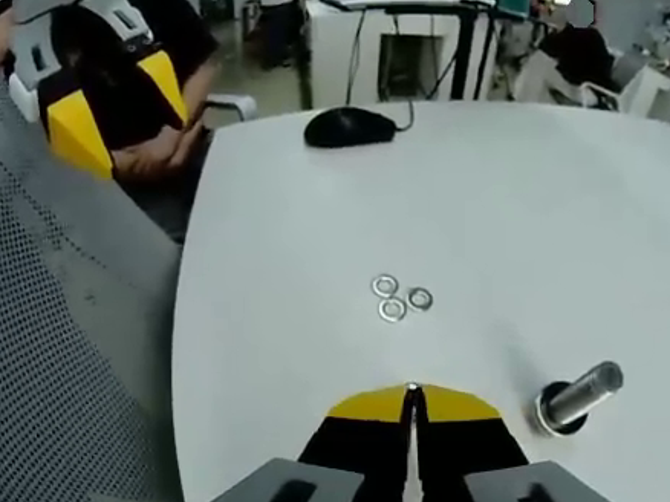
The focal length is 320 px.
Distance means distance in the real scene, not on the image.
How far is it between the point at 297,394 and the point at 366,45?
1888mm

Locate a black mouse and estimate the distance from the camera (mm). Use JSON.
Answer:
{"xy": [348, 123], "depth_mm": 363}

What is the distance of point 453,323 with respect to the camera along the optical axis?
20.5cm

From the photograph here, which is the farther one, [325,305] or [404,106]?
[404,106]

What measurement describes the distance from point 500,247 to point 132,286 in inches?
12.07

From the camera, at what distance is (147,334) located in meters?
0.21

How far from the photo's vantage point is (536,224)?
10.39 inches

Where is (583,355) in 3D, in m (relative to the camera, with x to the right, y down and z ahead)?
(0.171, 0.078, 0.170)

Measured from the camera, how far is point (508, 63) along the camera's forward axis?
9.215ft

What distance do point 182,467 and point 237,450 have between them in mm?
42

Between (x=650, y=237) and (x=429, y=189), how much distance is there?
0.901 feet

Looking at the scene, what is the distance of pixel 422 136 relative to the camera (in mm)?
385

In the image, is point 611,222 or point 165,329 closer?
point 165,329

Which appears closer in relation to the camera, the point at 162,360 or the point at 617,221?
the point at 162,360

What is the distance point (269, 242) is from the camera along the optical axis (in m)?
0.27

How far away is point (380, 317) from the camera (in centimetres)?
21.5

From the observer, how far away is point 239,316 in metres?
0.23

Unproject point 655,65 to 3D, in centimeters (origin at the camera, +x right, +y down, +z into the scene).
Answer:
(400.5, -252.4, 205.6)
